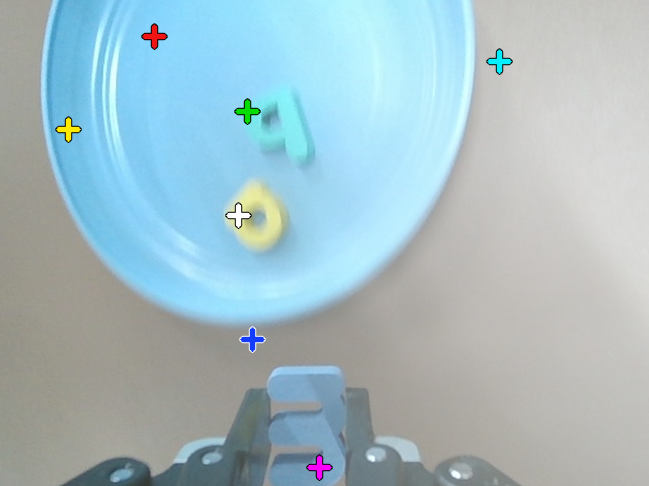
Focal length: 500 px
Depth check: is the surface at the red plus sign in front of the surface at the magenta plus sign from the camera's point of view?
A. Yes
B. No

B. No

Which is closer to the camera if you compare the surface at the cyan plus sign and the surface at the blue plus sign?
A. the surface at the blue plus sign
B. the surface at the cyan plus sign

B. the surface at the cyan plus sign

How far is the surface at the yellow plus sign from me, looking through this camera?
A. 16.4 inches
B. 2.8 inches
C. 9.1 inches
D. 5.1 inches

C. 9.1 inches

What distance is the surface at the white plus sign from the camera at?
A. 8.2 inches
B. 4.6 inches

A. 8.2 inches

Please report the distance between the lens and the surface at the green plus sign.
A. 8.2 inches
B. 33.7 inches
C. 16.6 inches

A. 8.2 inches

